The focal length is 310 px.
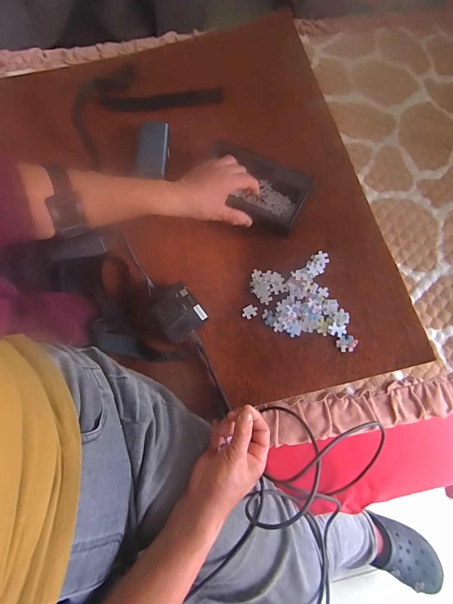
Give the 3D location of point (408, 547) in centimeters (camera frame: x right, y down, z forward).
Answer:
(40.1, 53.9, 68.5)

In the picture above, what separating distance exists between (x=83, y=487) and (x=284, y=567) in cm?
26.9

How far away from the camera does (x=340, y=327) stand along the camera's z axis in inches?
18.76

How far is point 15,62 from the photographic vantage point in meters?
0.608

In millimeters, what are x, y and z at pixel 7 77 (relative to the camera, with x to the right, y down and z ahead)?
(-422, -433, 600)

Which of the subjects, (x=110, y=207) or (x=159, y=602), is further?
(x=110, y=207)

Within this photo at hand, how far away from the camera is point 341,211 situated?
527 millimetres

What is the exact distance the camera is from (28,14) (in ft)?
2.904

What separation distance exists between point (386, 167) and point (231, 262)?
1.134 ft

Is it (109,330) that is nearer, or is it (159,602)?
(159,602)

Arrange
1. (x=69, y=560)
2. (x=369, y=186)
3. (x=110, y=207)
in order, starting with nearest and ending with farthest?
1. (x=69, y=560)
2. (x=110, y=207)
3. (x=369, y=186)

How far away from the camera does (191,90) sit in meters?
0.599

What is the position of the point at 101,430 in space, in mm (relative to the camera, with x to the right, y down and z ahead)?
(-134, 138, 334)

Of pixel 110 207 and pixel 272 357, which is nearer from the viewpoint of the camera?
pixel 110 207

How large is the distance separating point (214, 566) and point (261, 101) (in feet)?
2.376

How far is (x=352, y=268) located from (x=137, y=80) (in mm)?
538

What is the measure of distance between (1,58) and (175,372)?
0.698m

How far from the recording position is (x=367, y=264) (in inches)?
19.43

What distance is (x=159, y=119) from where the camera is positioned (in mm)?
575

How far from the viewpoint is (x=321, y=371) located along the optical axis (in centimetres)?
47.2

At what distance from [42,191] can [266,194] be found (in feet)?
1.121

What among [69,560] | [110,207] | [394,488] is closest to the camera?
[69,560]

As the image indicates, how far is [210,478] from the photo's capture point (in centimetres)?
35.8
